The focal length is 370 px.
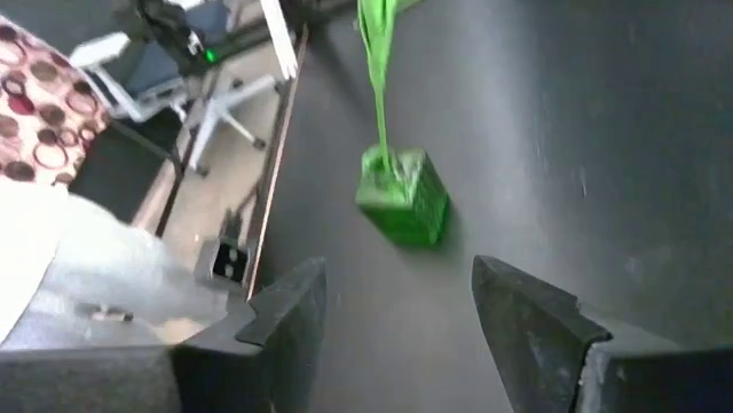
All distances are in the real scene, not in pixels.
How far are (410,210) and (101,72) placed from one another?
173.0 centimetres

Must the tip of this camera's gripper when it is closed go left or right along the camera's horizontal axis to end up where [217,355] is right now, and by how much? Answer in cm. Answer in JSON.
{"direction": "left", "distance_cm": 3.1}

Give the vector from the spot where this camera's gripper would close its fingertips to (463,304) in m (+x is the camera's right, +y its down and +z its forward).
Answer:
(0.060, 0.059, 0.181)

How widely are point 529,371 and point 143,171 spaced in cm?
241.8

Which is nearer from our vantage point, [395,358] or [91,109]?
[395,358]

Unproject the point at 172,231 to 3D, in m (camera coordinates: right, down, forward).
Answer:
(-1.068, 0.134, 1.962)

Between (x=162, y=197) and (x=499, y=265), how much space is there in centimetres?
241.9

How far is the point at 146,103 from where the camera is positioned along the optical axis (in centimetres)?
169.9

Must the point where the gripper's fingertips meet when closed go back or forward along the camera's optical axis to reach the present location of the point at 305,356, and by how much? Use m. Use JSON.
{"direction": "back", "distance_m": 0.029}

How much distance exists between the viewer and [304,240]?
392 mm

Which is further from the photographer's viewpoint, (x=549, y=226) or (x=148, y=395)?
(x=549, y=226)

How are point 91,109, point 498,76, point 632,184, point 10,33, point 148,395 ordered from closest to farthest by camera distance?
point 148,395 → point 632,184 → point 498,76 → point 10,33 → point 91,109

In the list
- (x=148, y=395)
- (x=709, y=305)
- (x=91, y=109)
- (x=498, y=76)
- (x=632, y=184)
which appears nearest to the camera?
(x=148, y=395)

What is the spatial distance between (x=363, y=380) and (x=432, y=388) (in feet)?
0.187

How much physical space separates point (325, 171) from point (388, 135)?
83 mm

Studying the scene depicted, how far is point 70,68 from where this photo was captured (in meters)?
1.788

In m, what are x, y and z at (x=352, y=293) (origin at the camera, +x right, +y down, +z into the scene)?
(-0.019, 0.079, 0.337)

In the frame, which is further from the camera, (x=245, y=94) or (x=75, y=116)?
(x=245, y=94)

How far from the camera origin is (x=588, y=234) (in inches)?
10.83

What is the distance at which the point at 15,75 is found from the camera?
1.601 meters

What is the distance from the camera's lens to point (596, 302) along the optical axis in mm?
253

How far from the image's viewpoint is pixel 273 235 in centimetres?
41.4

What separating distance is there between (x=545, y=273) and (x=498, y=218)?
5.8 centimetres

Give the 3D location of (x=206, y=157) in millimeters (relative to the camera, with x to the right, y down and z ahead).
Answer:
(-964, -279, 2140)

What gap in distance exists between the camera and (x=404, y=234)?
0.315 metres

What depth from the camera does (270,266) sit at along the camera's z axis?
0.393m

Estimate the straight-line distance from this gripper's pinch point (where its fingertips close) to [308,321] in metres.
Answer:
0.037
